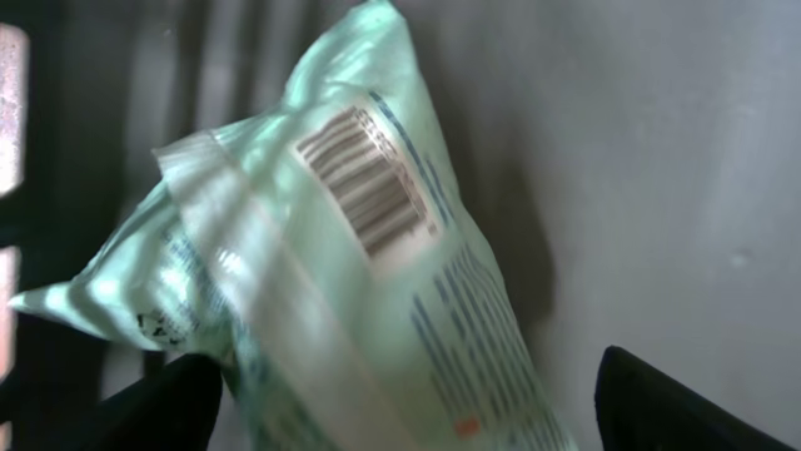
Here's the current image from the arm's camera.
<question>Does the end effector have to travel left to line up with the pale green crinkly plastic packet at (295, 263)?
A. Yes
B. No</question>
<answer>A.</answer>
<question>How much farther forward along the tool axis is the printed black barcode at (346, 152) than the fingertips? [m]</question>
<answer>0.010 meters</answer>
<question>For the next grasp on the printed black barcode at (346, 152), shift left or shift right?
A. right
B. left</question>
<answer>B.</answer>
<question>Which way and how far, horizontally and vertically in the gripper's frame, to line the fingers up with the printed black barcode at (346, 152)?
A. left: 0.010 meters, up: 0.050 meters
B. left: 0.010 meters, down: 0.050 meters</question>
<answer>A.</answer>
